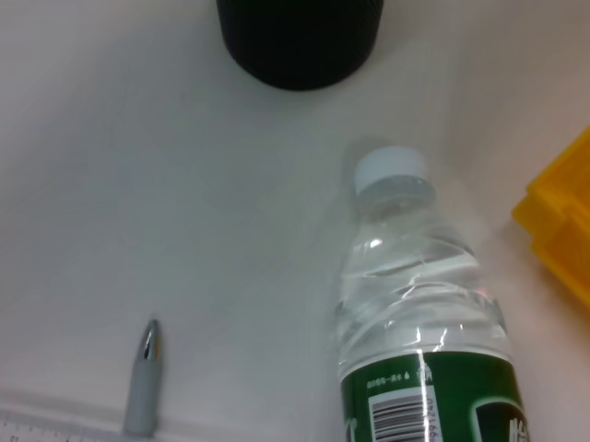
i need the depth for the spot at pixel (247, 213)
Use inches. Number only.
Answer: 9.8
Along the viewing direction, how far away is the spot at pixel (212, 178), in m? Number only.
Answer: 0.255
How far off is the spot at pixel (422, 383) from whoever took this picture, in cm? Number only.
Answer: 16.2
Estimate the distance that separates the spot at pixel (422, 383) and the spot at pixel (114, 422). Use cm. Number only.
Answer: 12.6
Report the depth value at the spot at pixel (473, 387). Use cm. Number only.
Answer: 16.2
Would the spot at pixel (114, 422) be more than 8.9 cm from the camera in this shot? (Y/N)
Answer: Y
